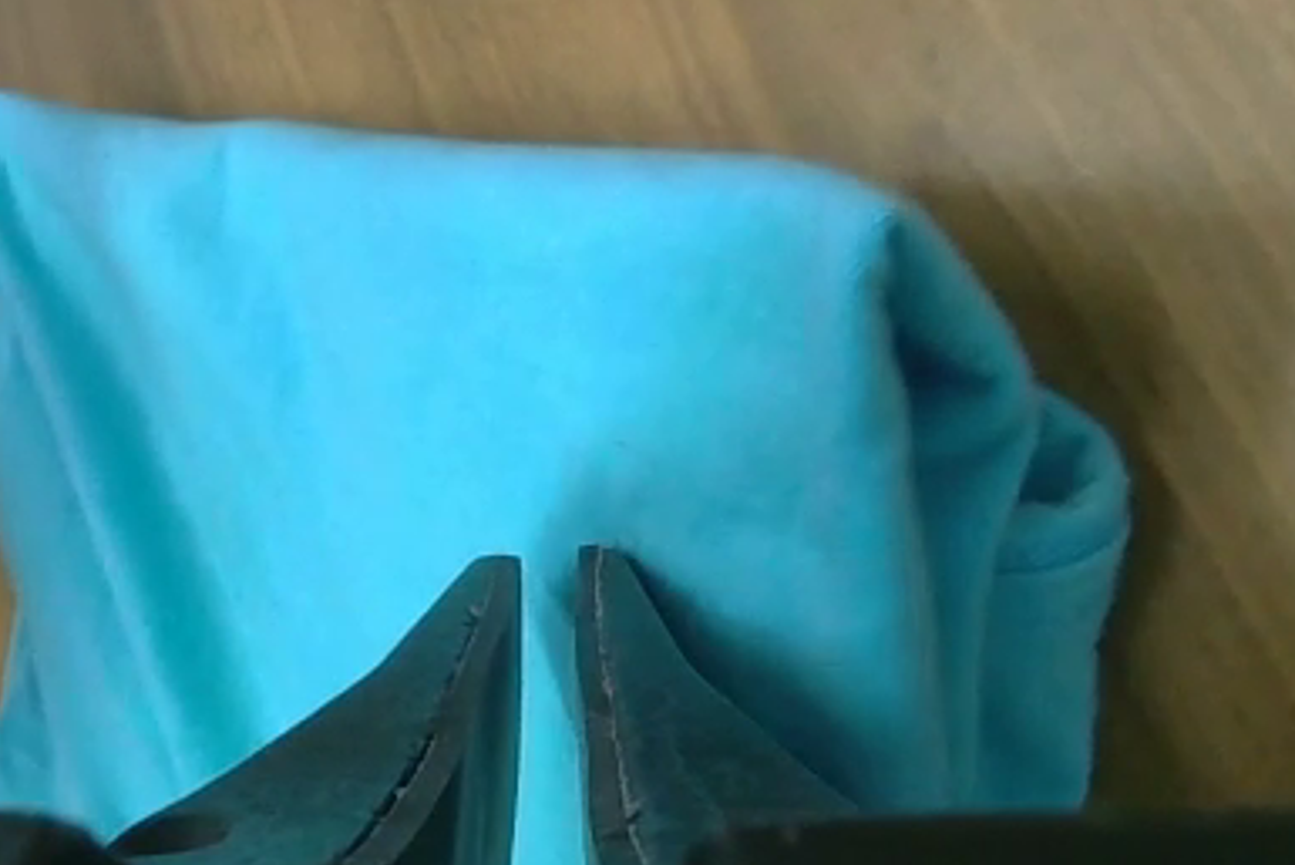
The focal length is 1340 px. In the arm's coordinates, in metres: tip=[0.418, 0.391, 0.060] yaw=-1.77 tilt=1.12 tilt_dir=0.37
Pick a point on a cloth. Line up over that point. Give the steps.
Cloth: at (301, 371)
Spot straight below the gripper: (571, 575)
Gap right in the picture ≈ -0.060 m
Gap up in the picture ≈ 0.024 m
Picture right, in the arm's axes = (cos(yaw), sin(yaw)) = (cos(-1.77), sin(-1.77)) = (-0.198, -0.980)
Picture up, in the arm's axes = (-sin(yaw), cos(yaw)) = (0.980, -0.198)
Move = gap right × picture right + gap up × picture up = -0.060 × (-0.198, -0.980) + 0.024 × (0.980, -0.198) = (0.035, 0.054) m
Goal = tip + move = (0.418, 0.391) + (0.035, 0.054) = (0.453, 0.445) m
Length of the move = √(0.035² + 0.054²) = 0.064 m
Lined up to begin with (within 0.02 m)? 0.064 ≥ 0.02, so no
